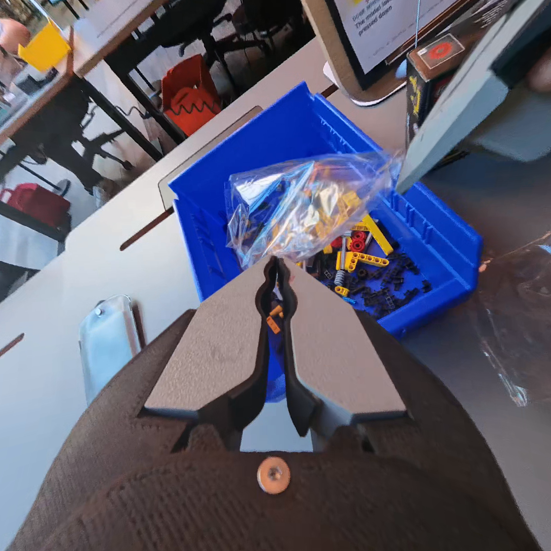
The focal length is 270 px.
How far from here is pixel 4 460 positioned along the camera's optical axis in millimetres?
457

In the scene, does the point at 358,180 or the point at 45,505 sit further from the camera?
the point at 358,180

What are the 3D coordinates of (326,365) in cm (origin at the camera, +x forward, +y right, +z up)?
(7.5, 1.4, -2.5)

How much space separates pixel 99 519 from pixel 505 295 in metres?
0.317

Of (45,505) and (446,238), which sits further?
(446,238)

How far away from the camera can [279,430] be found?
0.282 metres

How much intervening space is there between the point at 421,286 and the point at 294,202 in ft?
0.595

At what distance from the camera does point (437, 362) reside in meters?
0.249

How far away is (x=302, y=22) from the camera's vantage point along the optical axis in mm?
1797

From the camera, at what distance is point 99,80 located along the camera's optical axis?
301.2 centimetres

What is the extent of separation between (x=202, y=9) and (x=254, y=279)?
1.790 metres

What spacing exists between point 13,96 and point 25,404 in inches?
68.79

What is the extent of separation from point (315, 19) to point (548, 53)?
9.89 inches

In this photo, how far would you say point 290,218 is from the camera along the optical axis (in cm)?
17.5

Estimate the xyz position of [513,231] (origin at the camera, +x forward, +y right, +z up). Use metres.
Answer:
(0.268, 0.234, 0.043)

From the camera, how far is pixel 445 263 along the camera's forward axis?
23.3 centimetres

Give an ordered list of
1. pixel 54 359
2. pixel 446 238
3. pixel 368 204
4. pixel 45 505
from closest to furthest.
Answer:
pixel 45 505, pixel 368 204, pixel 446 238, pixel 54 359

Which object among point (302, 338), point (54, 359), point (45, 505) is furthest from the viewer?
point (54, 359)

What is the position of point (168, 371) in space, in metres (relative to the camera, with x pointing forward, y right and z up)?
(0.073, -0.028, -0.026)

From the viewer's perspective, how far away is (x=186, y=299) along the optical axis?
1.353ft

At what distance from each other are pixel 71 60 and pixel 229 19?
0.988 meters

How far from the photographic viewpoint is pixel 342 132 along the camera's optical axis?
297 mm
